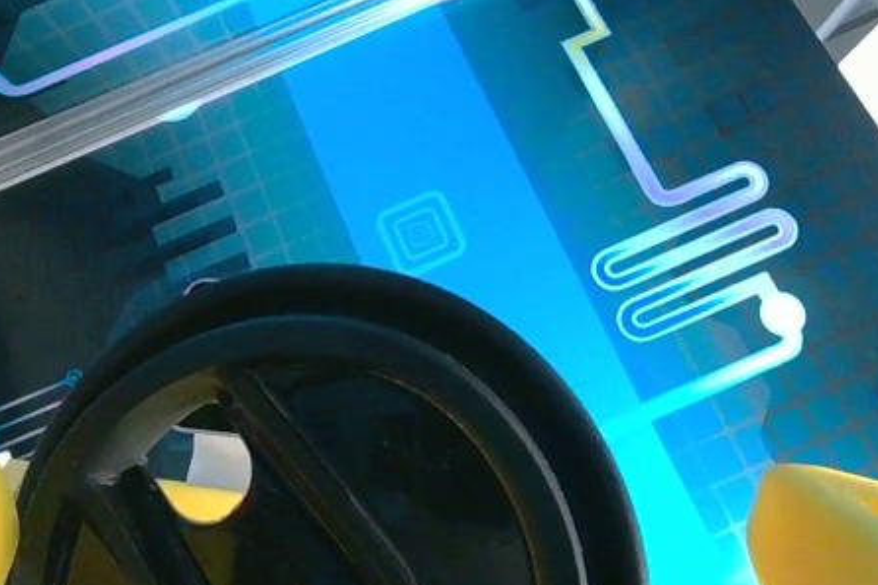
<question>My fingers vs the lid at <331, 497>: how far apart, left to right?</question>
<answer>Left 0.6 cm</answer>
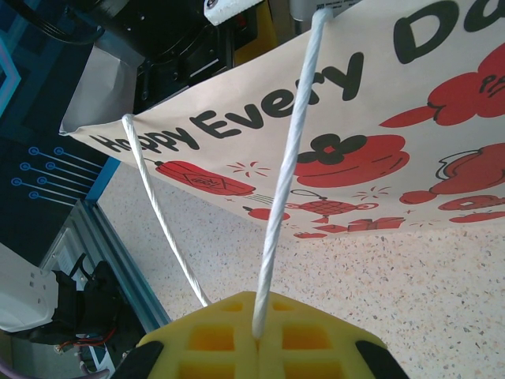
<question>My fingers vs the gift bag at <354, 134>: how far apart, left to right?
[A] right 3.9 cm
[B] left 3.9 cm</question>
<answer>A</answer>
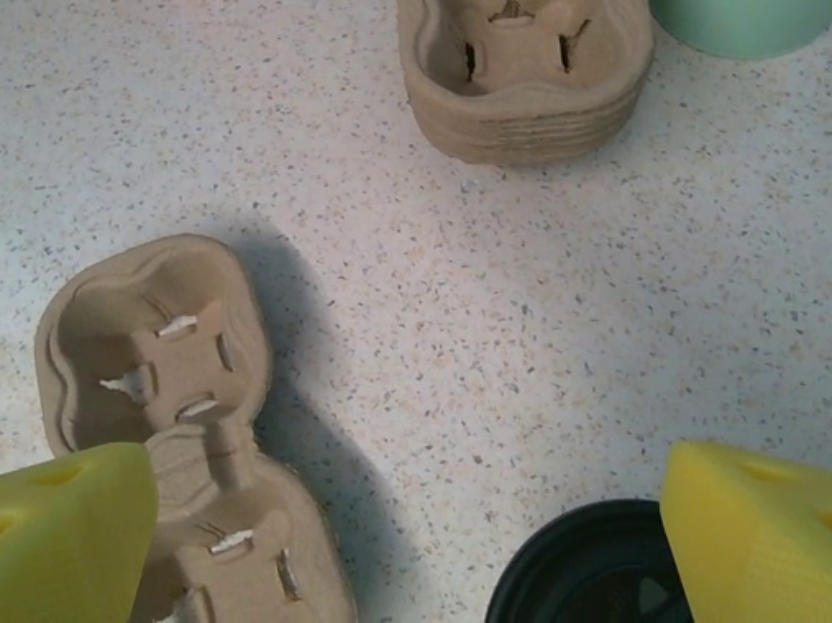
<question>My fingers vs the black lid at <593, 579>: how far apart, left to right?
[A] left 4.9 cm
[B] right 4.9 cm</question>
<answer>B</answer>
